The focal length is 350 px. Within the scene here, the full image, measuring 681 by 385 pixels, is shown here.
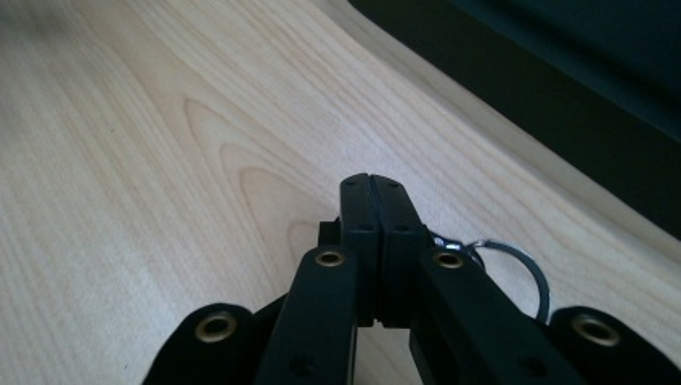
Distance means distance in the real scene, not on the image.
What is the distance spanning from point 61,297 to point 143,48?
0.377ft

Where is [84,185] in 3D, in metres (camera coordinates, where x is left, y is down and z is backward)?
(0.096, -0.003, -0.130)

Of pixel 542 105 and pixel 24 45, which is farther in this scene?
pixel 24 45

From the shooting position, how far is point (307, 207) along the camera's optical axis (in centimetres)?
12.3

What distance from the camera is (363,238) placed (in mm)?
76

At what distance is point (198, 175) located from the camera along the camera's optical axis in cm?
13.0

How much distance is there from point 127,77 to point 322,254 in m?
0.14

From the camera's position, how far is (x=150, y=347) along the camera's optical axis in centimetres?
10.3

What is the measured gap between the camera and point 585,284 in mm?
108

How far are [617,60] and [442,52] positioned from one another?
78 mm

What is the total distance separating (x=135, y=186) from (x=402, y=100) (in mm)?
109

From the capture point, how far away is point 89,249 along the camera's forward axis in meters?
0.12

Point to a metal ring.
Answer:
[519,267]

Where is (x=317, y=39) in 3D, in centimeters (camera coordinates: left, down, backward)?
(1.1, -7.2, -16.3)

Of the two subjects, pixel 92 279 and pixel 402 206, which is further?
pixel 92 279

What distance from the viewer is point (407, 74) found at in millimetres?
152

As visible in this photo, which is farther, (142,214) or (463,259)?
(142,214)

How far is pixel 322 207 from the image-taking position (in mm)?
123
